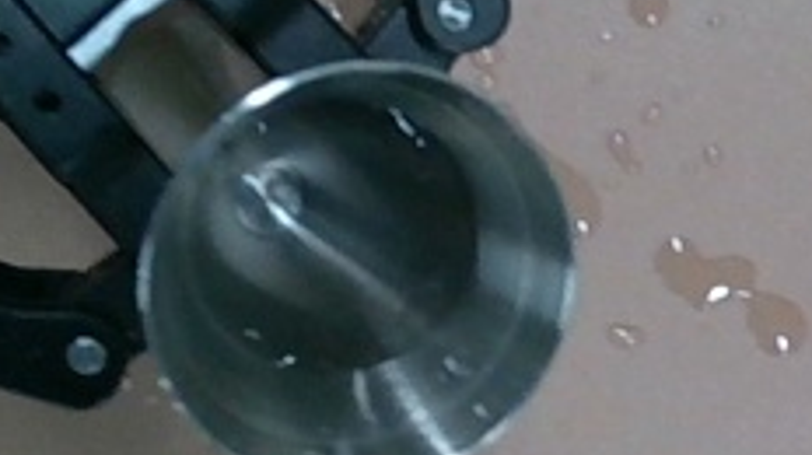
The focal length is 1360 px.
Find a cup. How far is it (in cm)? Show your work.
Location: (358, 278)
Edges: (225, 445), (489, 105)
Apparent size = √((489 − 225)² + (445 − 105)²) = 430 px
True size ≈ 4.6 cm
Distance = focal length × true size / apparent size = 1360 × 4.6 / 430 = 14.5 cm
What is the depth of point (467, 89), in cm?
13.7
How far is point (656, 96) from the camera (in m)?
0.274
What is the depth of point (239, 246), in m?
0.147
